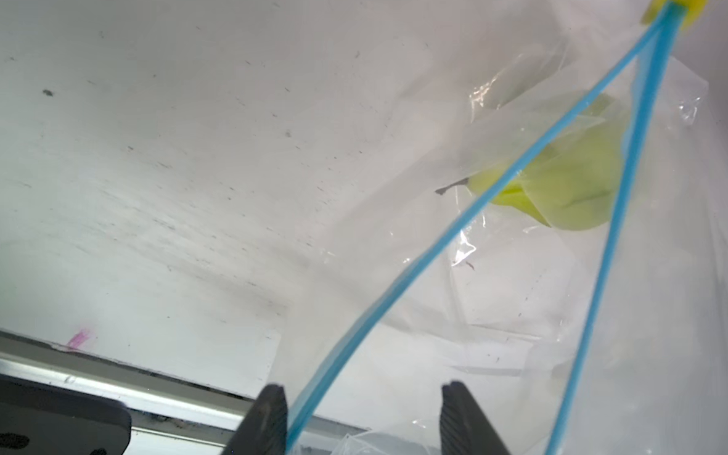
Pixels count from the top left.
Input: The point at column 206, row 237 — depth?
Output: 18.8cm
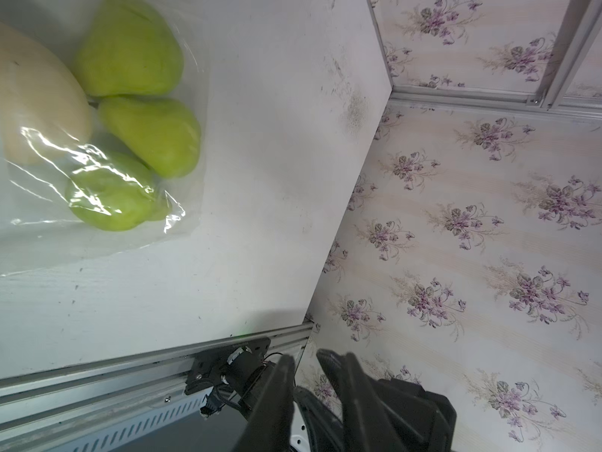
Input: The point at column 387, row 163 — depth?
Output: 78.6cm
